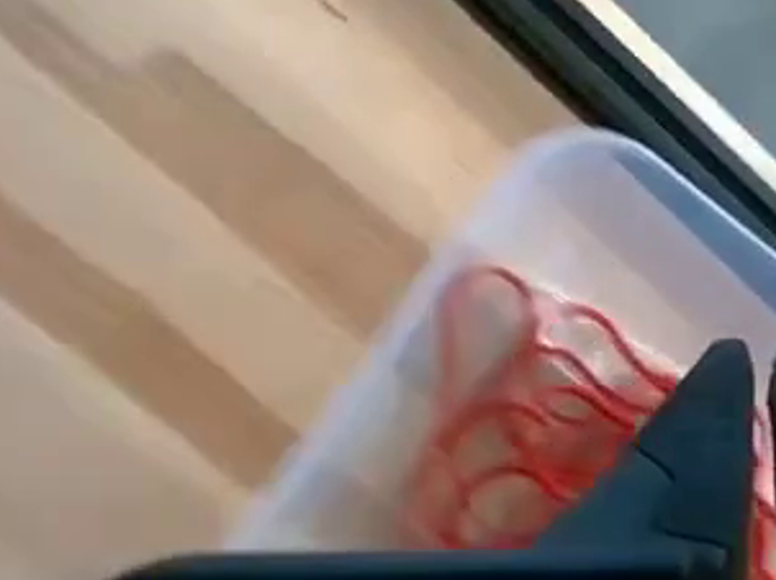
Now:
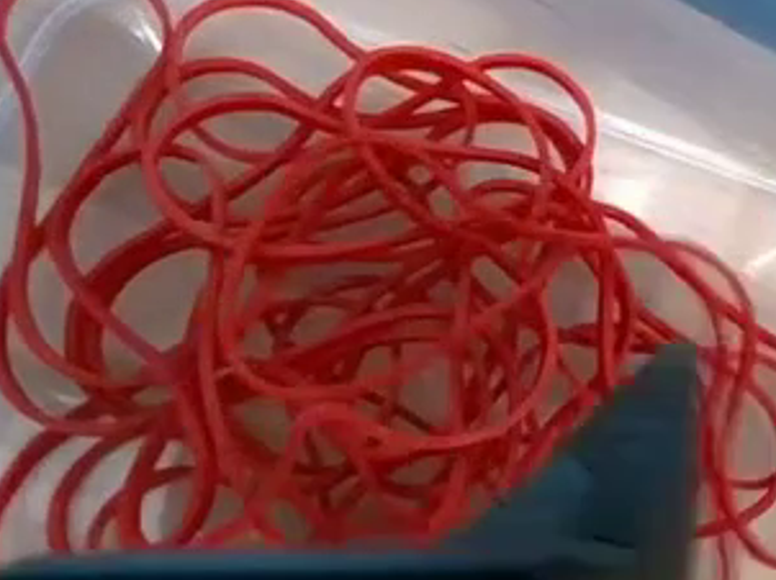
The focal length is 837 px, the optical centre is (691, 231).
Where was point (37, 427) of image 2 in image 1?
hidden
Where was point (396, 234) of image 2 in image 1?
hidden
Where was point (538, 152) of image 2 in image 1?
hidden
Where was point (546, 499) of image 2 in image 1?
on the gripper
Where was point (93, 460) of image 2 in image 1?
out of view
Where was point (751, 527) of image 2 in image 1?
out of view
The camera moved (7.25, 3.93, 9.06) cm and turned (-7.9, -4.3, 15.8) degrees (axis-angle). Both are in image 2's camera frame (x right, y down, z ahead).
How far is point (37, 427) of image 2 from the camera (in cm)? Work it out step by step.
In image 1: hidden, so can't triangulate
Depth by eye ≈ 13.4 cm
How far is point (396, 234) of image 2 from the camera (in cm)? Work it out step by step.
In image 1: hidden, so can't triangulate
Depth by eye ≈ 15.1 cm
